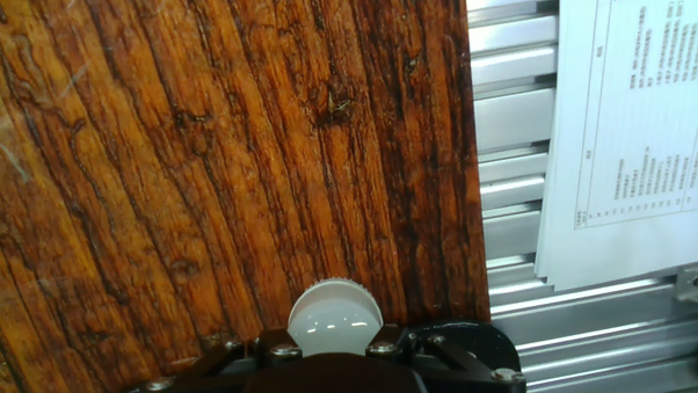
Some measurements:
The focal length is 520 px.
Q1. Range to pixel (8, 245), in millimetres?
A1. around 298 millimetres

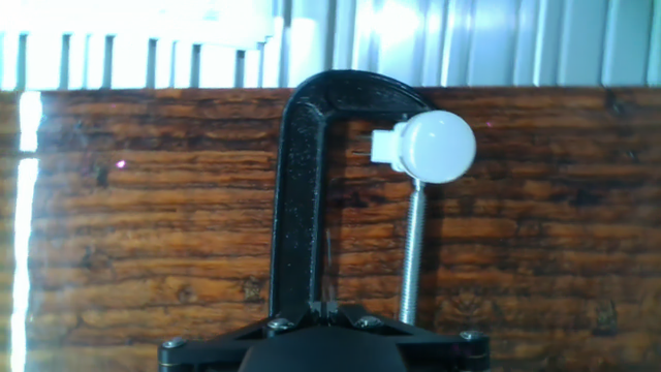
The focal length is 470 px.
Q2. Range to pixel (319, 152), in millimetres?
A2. around 406 millimetres

